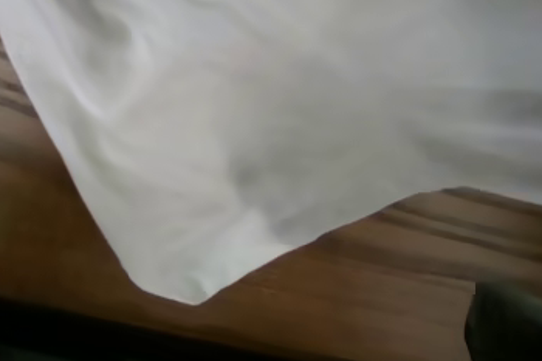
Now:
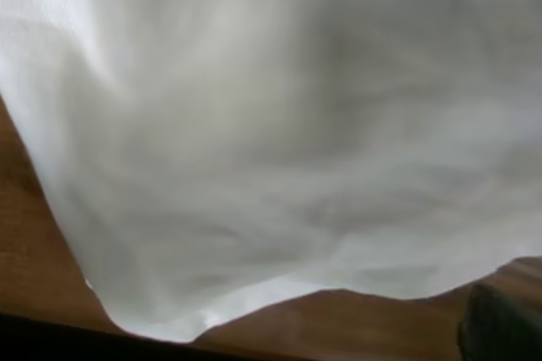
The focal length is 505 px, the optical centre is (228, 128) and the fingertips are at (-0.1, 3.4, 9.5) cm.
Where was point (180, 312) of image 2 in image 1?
[183, 283]
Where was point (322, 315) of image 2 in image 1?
[308, 294]
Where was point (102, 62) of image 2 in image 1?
[83, 96]
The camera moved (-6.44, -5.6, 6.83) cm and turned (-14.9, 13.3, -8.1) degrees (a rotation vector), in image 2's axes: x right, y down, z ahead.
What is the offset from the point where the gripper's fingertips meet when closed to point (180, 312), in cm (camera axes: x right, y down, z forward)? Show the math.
Match in image 1: (183, 283)
Lens distortion: small
Without the rotation = (183, 283) rotated by (14.9, -13.3, 8.1) degrees = (52, 135)
Disparity in y = 135 - 312 = -177 px
Pixels from centre = 135 - 128 = 7 px
Depth = (focal length · move down - pixels from centre · move ahead) / disparity = (505 · (-5.6) - 7 · 6.83) / (-177) = (-2828 - 47.81) / (-177) = -2875.81 / (-177) = 16.2 cm
Right of the camera = (x - centre x) · depth / focal length = (180 - 228) · 16.2 / 505 = -1.5 cm
Down from the camera = (y - centre y) · depth / focal length = (312 - 128) · 16.2 / 505 = 5.9 cm
Offset = (right, down, depth) - fingertips = (-1.5, 5.9, 16.2) - (-0.1, 3.4, 9.5) = (-1.4, 2.5, 6.7) cm
If I closed now, would that point be between the fingertips? no
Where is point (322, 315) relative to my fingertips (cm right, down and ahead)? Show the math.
Match in image 1: (308, 294)
Lens distortion: small
Without the rotation = (308, 294) rotated by (14.9, -13.3, 8.1) degrees = (175, 157)
Disparity in y = 157 - 315 = -158 px
Pixels from centre = 157 - 128 = 29 px
Depth = (focal length · move down - pixels from centre · move ahead) / disparity = (505 · (-5.6) - 29 · 6.83) / (-158) = (-2828 - 198.07) / (-158) = -3026.07 / (-158) = 19.2 cm
Right of the camera = (x - centre x) · depth / focal length = (322 - 228) · 19.2 / 505 = 3.6 cm
Down from the camera = (y - centre y) · depth / focal length = (315 - 128) · 19.2 / 505 = 7.1 cm
Offset = (right, down, depth) - fingertips = (3.6, 7.1, 19.2) - (-0.1, 3.4, 9.5) = (3.7, 3.7, 9.7) cm
If I closed now, would that point be between the fingertips? no
